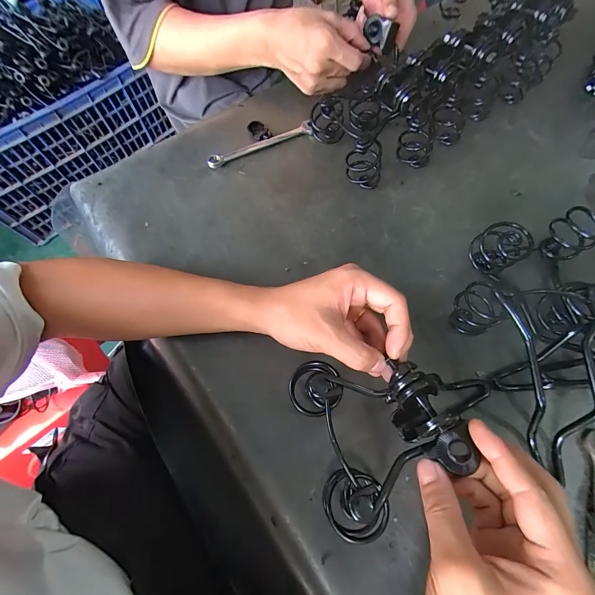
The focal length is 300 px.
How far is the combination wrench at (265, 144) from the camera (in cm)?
43.7
